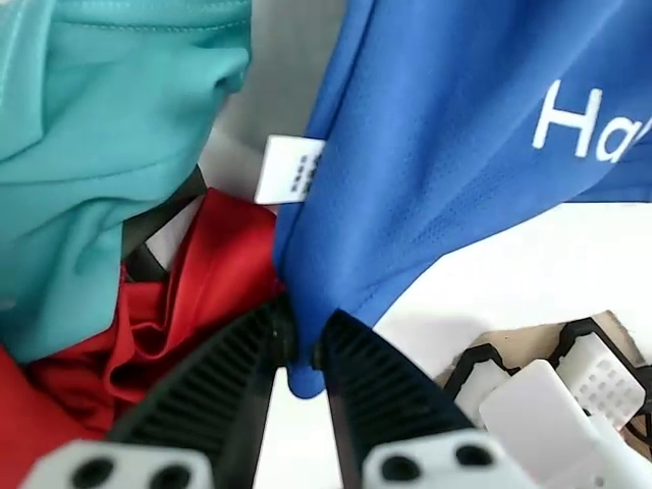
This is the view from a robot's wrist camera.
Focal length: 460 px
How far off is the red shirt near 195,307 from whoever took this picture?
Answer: 17.7 centimeters.
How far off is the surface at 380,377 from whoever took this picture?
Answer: 9.9 centimeters.
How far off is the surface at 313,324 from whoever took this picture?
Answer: 12.8 centimeters.
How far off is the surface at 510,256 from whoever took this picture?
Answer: 20.9 centimeters.
